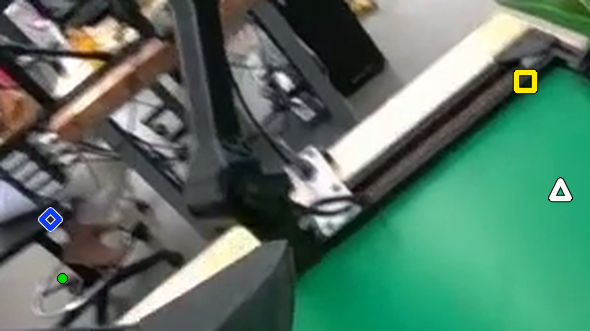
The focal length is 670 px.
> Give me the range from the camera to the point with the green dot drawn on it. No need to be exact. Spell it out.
three hundred thirty-two centimetres
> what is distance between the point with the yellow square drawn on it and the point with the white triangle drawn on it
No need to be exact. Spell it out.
nineteen centimetres
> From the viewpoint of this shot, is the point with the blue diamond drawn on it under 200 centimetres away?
no
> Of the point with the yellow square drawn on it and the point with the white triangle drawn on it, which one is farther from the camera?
the point with the yellow square drawn on it
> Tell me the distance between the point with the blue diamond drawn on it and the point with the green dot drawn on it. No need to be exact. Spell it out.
ninety-eight centimetres
